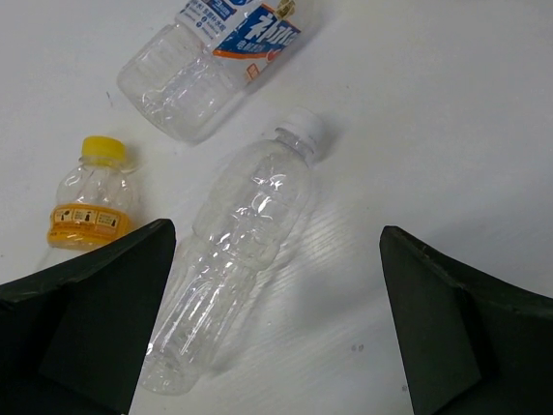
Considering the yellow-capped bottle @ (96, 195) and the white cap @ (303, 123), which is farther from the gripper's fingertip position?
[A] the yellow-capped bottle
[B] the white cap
A
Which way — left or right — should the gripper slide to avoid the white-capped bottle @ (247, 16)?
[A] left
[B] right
B
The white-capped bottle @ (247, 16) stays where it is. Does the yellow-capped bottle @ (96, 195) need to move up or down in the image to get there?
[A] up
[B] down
A
